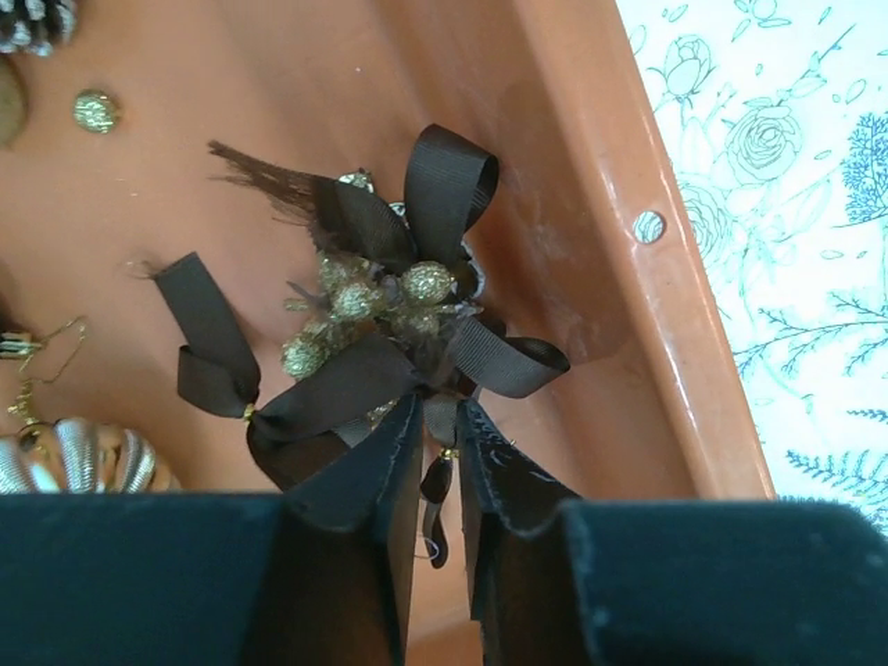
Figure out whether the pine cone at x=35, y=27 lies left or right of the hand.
Left.
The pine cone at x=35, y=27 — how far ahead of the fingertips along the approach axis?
About 9.7 cm.
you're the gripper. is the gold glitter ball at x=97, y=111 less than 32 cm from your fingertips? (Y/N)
Y.
